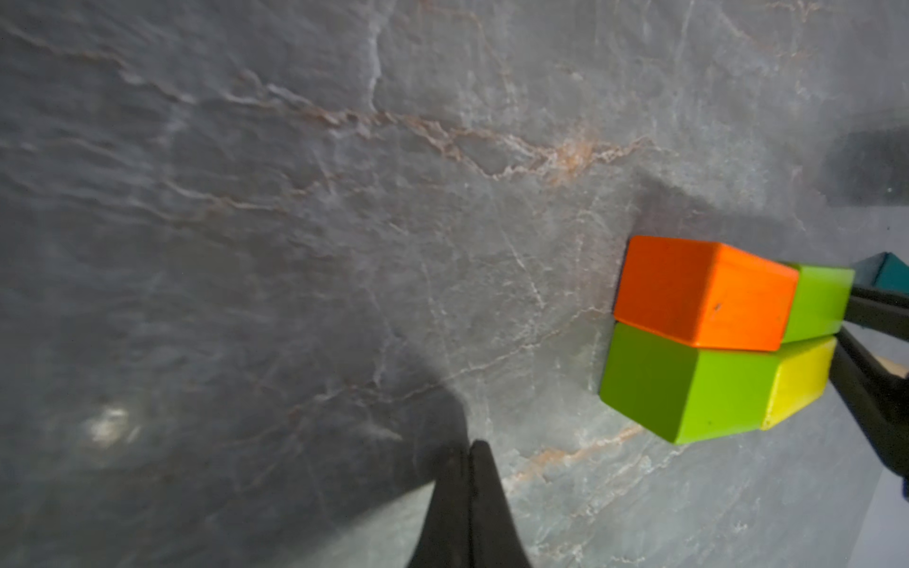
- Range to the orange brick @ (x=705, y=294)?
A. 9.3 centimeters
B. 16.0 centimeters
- A
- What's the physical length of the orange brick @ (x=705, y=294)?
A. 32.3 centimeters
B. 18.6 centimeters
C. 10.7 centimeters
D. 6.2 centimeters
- D
